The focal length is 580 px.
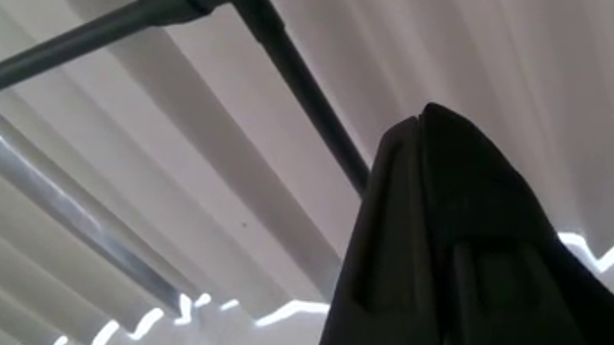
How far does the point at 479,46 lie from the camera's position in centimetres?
99.5

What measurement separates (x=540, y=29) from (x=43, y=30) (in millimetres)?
898

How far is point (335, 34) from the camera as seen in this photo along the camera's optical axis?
3.354ft

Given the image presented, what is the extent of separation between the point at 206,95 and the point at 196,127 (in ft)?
0.277

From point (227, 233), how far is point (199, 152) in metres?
0.275

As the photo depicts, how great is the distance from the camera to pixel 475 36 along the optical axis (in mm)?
979

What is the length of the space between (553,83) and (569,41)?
9.2 centimetres

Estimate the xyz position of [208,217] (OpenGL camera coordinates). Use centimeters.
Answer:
(-23.6, -11.1, -145.9)

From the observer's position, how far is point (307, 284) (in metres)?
1.562

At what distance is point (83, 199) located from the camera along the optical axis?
1.565 m

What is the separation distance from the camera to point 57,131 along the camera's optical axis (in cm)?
133.7

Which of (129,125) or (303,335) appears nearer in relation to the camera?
(129,125)

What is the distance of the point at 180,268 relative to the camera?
1676mm

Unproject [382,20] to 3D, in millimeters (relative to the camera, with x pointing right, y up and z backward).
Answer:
(136, 268, -994)

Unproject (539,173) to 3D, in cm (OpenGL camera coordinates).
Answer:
(49.9, -0.4, -117.5)

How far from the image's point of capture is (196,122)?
124.0cm

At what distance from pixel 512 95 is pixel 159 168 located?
80.0 cm

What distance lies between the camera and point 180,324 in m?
1.841

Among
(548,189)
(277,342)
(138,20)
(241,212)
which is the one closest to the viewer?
(138,20)

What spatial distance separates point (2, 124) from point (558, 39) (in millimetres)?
1239

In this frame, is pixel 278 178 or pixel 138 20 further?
pixel 278 178

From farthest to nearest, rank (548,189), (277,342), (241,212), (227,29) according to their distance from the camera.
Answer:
1. (277,342)
2. (241,212)
3. (548,189)
4. (227,29)
